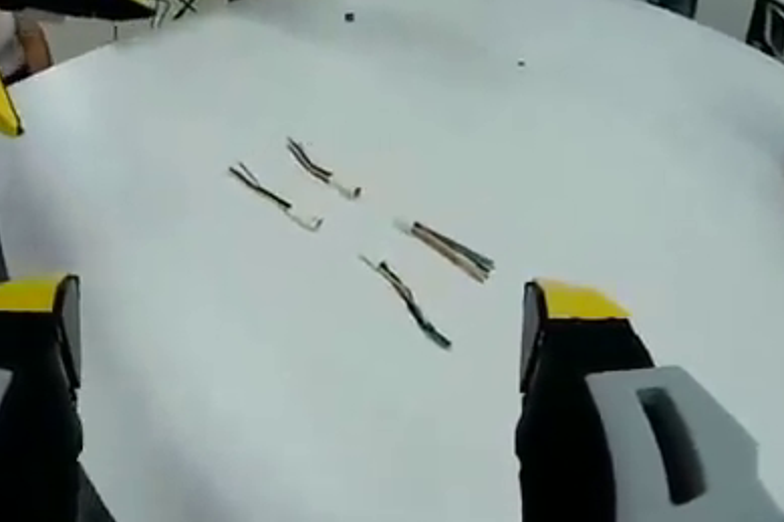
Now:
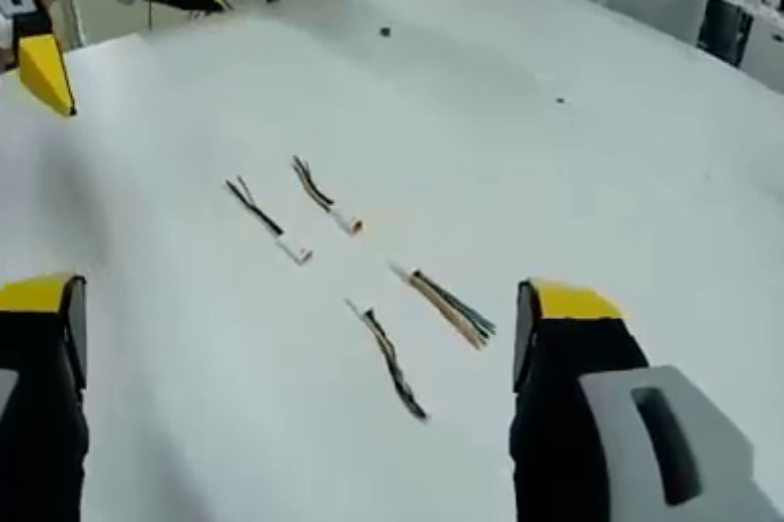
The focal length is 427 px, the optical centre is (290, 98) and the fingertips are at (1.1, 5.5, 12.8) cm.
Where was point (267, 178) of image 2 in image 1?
[266, 160]
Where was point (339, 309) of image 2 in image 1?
[354, 265]
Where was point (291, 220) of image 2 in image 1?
[296, 194]
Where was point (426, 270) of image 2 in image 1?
[423, 221]
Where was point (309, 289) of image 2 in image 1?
[322, 252]
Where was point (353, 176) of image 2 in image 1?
[344, 149]
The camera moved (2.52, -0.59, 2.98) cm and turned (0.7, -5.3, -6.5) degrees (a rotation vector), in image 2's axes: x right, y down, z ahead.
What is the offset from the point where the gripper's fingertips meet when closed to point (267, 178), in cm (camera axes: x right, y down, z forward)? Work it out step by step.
Match in image 1: (266, 160)
Lens distortion: small
Without the rotation = (266, 160) rotated by (-0.7, 5.3, 6.5) degrees = (298, 164)
Disparity in x = 298 - 267 = 31 px
Pixels from centre = 298 - 290 = 8 px
Depth = (focal length × move right - pixels from centre × move ahead) / disparity = (427 × 2.52 - 8 × 2.98) / 31 = (1076.04 - 23.84) / 31 = 1052.2 / 31 = 33.9 cm
Right of the camera = (x - centre x) × depth / focal length = (267 - 290) × 33.9 / 427 = -1.8 cm
Down from the camera = (y - centre y) × depth / focal length = (178 - 98) × 33.9 / 427 = 6.4 cm
From the fingertips = (right, down, depth) - fingertips = (-1.8, 6.4, 33.9) - (1.1, 5.5, 12.8) = (-2.9, 0.9, 21.1) cm
Between the fingers? no
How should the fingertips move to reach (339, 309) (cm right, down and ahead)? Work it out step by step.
Match in image 1: (354, 265)
Lens distortion: large, but it has little effect on this depth
Without the rotation = (354, 265) rotated by (-0.7, 5.3, 6.5) degrees = (375, 282)
Disparity in x = 375 - 339 = 36 px
Pixels from centre = 375 - 290 = 85 px
Depth = (focal length × move right - pixels from centre × move ahead) / disparity = (427 × 2.52 - 85 × 2.98) / 36 = (1076.04 - 253.3) / 36 = 822.74 / 36 = 22.9 cm
Right of the camera ≈ 2.9 cm
Down from the camera ≈ 12.4 cm
From the fingertips = (right, down, depth) - fingertips = (2.9, 12.4, 22.9) - (1.1, 5.5, 12.8) = (1.8, 6.9, 10.1) cm
Between the fingers? no
